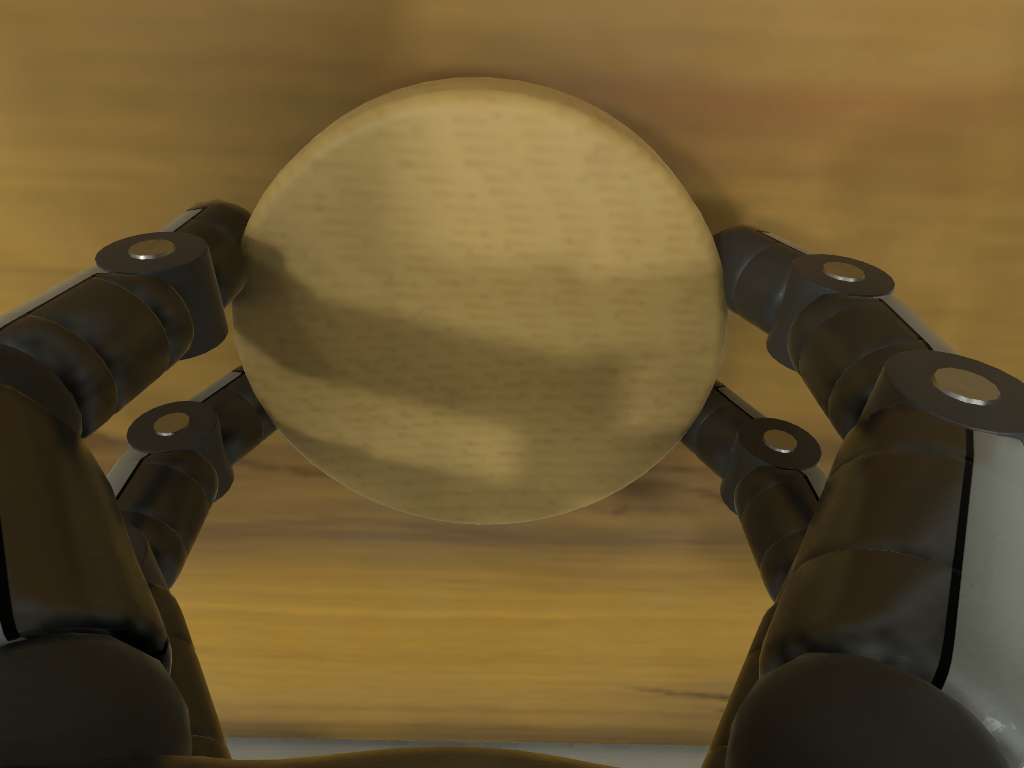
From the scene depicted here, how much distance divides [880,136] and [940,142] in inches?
0.54

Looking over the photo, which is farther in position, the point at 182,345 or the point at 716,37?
the point at 716,37

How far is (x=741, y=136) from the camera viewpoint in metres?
0.14

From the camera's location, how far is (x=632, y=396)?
13.1 cm

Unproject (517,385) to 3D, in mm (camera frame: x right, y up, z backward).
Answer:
(1, 0, -129)

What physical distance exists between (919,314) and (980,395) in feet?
0.34

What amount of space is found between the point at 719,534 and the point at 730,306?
11.6 centimetres

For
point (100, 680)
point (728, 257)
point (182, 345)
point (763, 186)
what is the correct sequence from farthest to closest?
point (763, 186), point (728, 257), point (182, 345), point (100, 680)

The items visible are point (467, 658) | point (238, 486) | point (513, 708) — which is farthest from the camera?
point (513, 708)

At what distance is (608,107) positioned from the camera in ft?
0.44

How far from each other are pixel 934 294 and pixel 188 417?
0.584 ft

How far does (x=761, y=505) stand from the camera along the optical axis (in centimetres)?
11.4

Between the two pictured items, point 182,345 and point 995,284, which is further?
point 995,284

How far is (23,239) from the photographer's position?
0.15 metres

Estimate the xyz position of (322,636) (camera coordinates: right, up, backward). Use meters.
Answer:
(-0.075, -0.099, -0.244)

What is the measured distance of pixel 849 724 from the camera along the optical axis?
1.62 inches

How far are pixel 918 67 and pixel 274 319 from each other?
0.14m

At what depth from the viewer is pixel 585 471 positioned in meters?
0.14

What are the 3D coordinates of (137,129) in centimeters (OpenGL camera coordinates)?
(-8.2, 5.5, -13.5)

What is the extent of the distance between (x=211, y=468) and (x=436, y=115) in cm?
7.7

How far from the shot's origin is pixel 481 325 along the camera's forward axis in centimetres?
12.1

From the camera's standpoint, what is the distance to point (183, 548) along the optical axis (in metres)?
0.11

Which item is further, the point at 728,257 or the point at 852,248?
the point at 852,248
